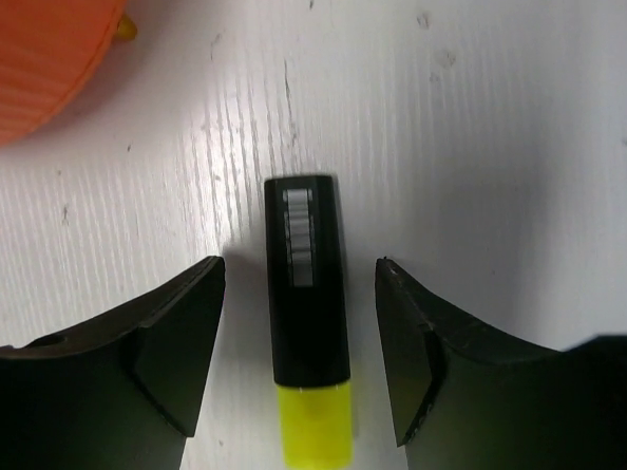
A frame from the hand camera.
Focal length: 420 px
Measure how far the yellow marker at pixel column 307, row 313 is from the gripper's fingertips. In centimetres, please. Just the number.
1.7

